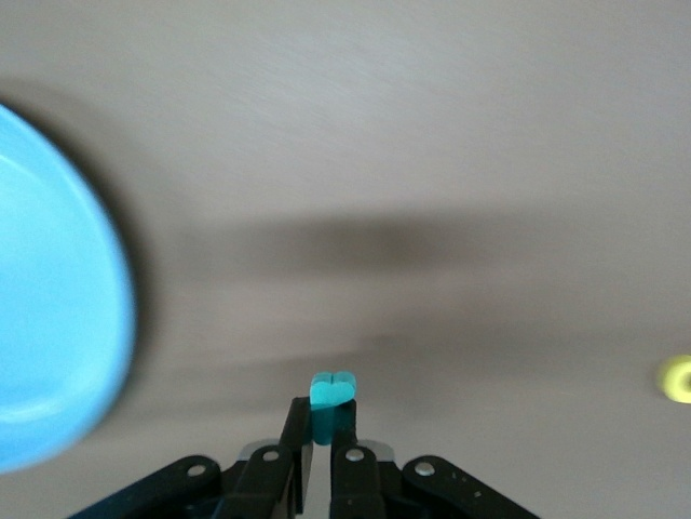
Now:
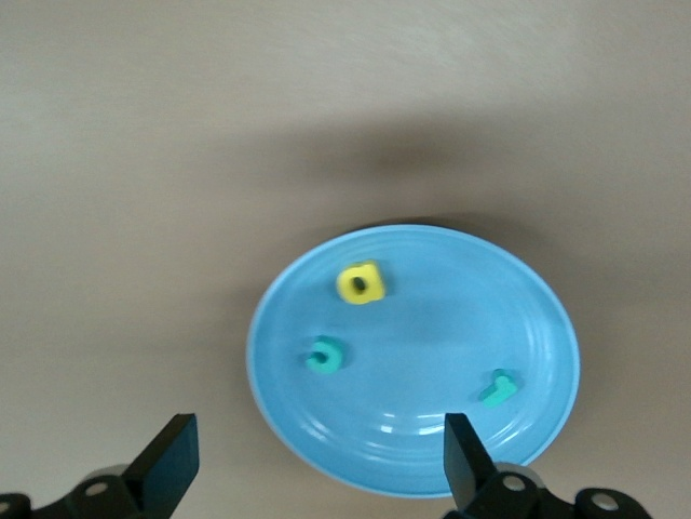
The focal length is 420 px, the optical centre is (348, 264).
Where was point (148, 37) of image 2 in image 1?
out of view
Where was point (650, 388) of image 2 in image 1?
[258, 314]
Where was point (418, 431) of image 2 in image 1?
out of view
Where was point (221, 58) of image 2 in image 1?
out of view
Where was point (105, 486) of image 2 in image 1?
on the gripper
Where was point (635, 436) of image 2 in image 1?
[259, 382]
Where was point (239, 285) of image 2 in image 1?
out of view
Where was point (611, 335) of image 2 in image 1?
[195, 242]
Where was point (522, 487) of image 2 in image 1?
on the gripper
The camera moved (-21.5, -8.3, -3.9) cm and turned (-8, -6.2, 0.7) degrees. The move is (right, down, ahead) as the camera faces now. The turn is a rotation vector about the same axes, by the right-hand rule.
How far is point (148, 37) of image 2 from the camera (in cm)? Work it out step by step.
Same point in image 1: out of view, so can't triangulate
Depth by eye ≈ 22.1 cm
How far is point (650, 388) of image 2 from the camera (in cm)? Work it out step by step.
Same point in image 1: (258, 314)
Lens distortion: small
Without the rotation = (258, 314) rotated by (8, 6.2, -0.7) degrees = (305, 256)
Shift in x = 305 - 650 = -345 px
Pixels from centre = 305 - 348 = -43 px
Depth = (focal length × move right - pixels from centre × move ahead) / shift = (420 × (-21.5) - (-43) × (-3.9)) / (-345) = (-9030 - 167.7) / (-345) = -9197.7 / (-345) = 26.7 cm
